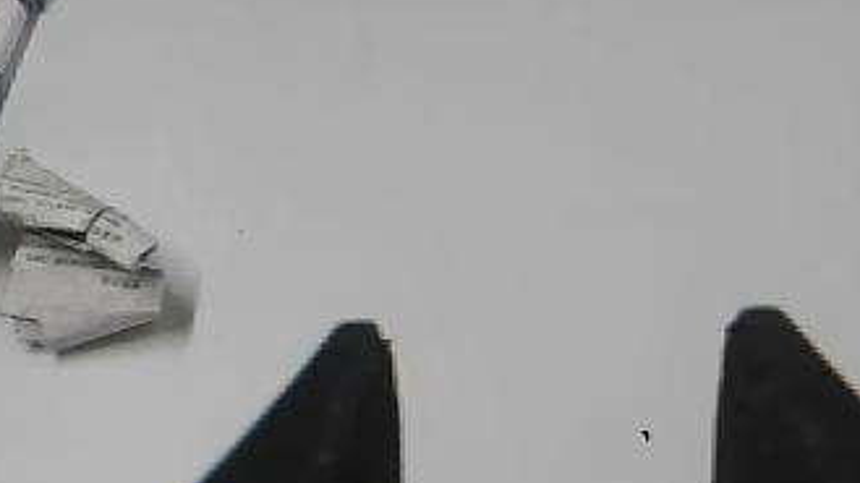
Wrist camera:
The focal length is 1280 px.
Distance from the fingertips to the waste paper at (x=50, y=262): 292mm.
